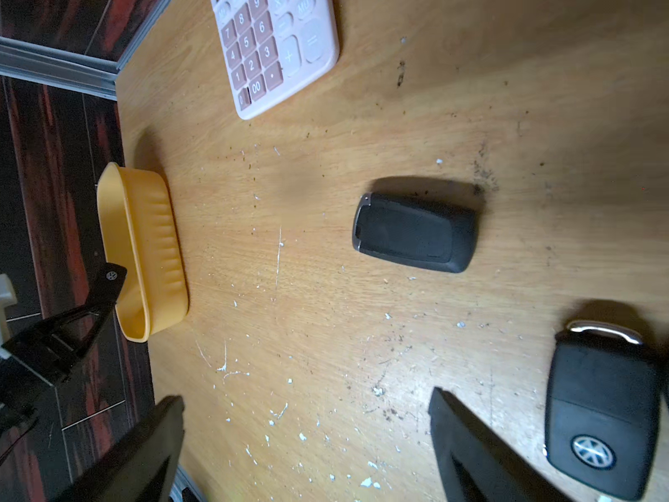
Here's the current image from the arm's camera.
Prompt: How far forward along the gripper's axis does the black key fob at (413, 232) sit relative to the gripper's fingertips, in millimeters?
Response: About 86 mm, forward only.

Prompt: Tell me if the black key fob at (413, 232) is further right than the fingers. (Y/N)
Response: Y

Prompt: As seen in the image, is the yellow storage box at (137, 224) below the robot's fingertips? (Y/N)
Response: N.

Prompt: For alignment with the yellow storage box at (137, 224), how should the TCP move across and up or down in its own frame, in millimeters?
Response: It's 221 mm to the left and 52 mm down.

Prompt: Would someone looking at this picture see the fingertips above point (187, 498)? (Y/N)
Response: Y.

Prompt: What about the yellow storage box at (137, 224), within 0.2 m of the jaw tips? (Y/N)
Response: N

